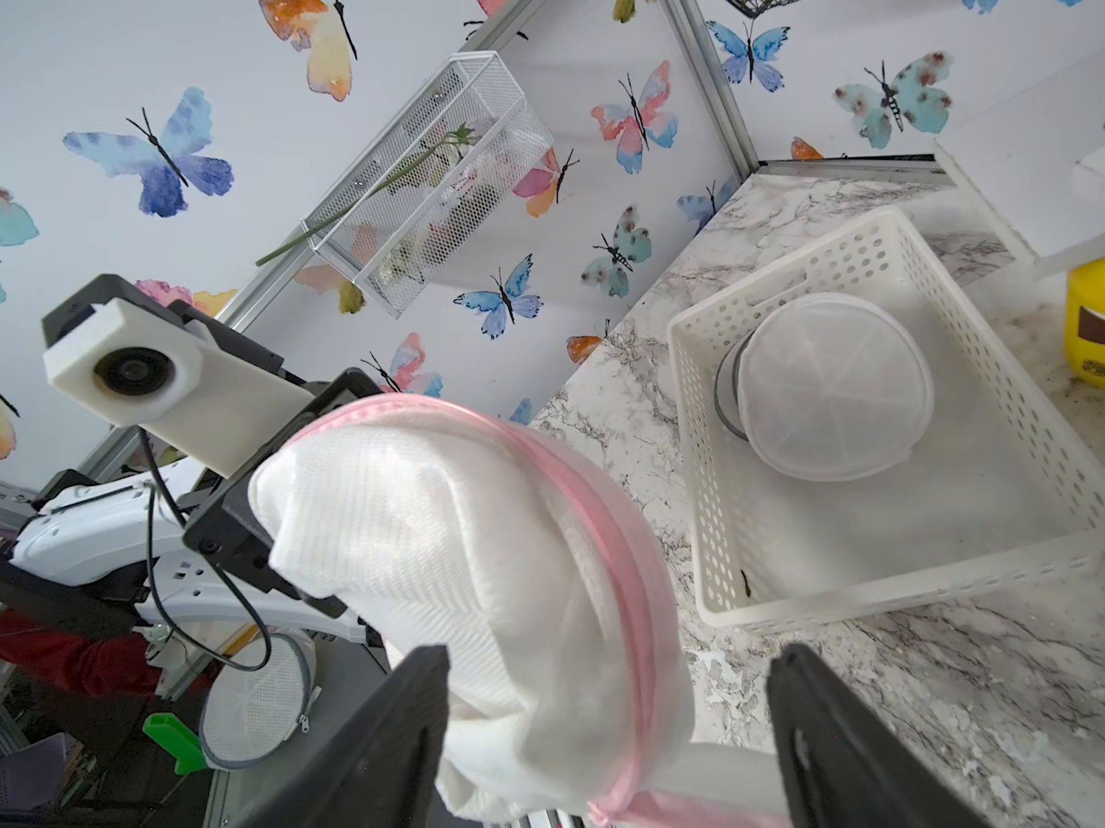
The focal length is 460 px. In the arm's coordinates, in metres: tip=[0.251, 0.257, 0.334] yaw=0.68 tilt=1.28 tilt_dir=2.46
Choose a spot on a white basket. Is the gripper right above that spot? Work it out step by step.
White basket: at (1001, 507)
Going straight down, the gripper lands at: (891, 815)
Offset right in the image ≈ 0.137 m
Offset up in the image ≈ 0.160 m
Image right, in the arm's axes = (cos(yaw), sin(yaw)) = (cos(0.68), sin(0.68)) = (0.778, 0.629)
Image up, in the arm's axes = (-sin(yaw), cos(yaw)) = (-0.629, 0.778)
Move = offset right * image right + offset up * image up = 0.137 * (0.778, 0.629) + 0.160 * (-0.629, 0.778) = (0.006, 0.211) m
Target = tip + move = (0.251, 0.257) + (0.006, 0.211) = (0.257, 0.468) m
Length of the move = sqrt(0.006^2 + 0.211^2) = 0.211 m
Lined up (within 0.02 m)? 0.211 >= 0.02, so no
